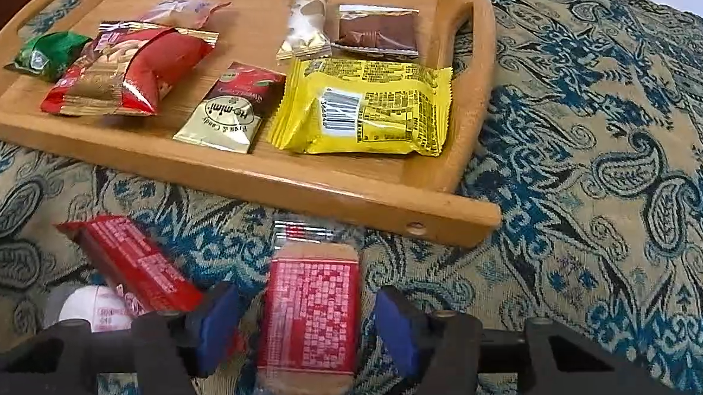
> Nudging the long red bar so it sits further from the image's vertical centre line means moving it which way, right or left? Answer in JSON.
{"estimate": "left"}
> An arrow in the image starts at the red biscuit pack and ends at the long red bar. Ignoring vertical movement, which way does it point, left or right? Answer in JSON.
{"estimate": "left"}
